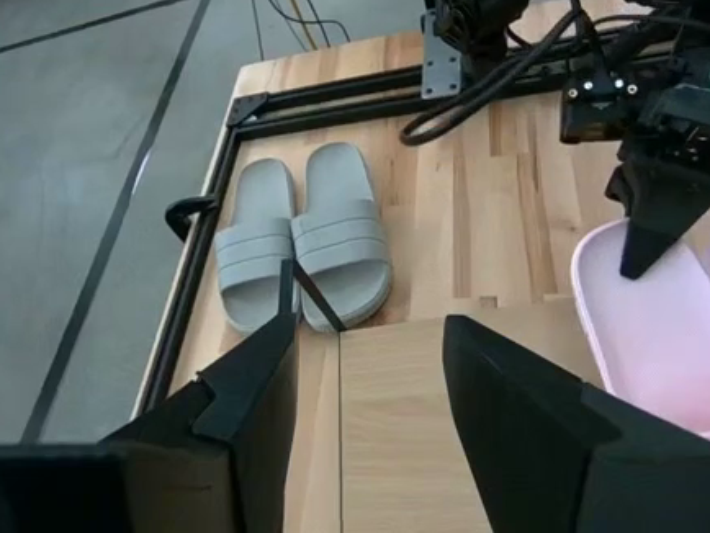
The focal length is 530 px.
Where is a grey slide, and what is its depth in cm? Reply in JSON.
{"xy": [339, 232], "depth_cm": 56.6}
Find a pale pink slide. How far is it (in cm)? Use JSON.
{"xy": [681, 362], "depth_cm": 31.8}
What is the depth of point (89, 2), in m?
3.374
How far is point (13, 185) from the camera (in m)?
2.485
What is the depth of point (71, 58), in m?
3.014
